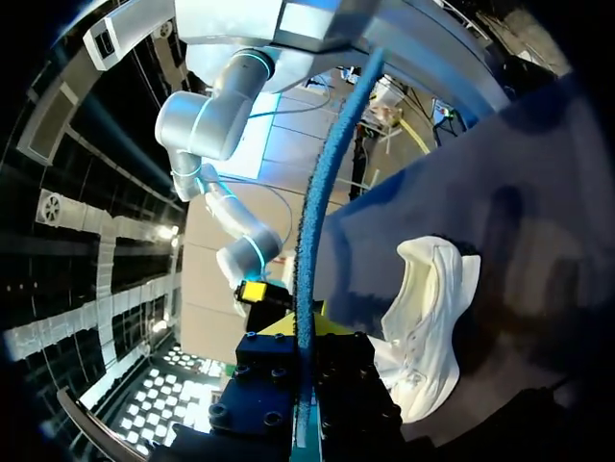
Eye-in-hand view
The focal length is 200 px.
the shoe near 430,319 depth estimate: 181 millimetres
the insole near 310,213 depth: 75 millimetres
distance camera to point 409,391: 184 millimetres
Euclidean the insole near 310,213–the shoe near 430,319: 199 millimetres
distance from camera to point 469,259: 208 millimetres
point 444,98 or point 403,322 farther away: point 444,98
depth to point 450,309: 189 millimetres
camera range to point 159,286: 5731 millimetres
